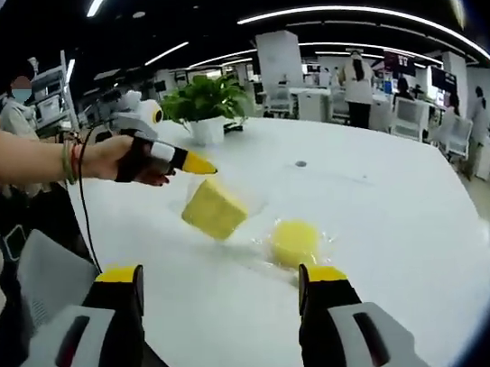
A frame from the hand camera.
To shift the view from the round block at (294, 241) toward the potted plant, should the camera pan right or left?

Left.

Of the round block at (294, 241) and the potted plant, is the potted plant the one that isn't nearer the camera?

Yes.

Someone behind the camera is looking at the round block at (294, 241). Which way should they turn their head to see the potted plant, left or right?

Left.

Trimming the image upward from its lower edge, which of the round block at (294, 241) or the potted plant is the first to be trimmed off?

The round block.

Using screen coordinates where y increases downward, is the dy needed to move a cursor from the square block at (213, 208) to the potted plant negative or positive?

Negative.

